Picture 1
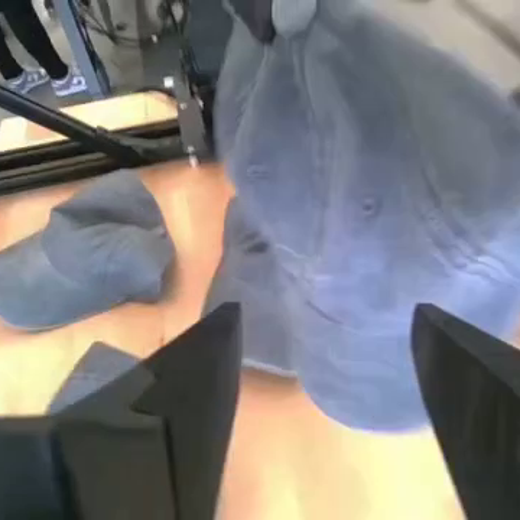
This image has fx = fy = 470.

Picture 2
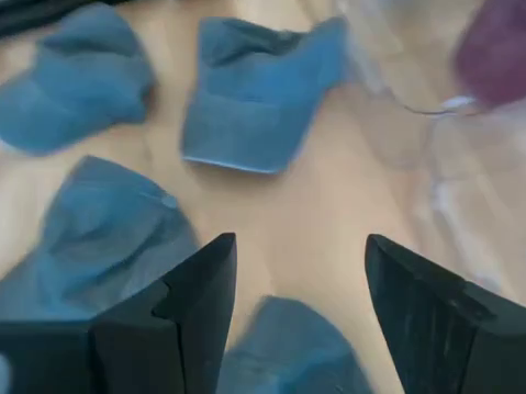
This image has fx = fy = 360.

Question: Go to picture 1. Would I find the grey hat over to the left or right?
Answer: Left.

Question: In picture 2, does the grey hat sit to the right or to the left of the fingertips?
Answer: Left.

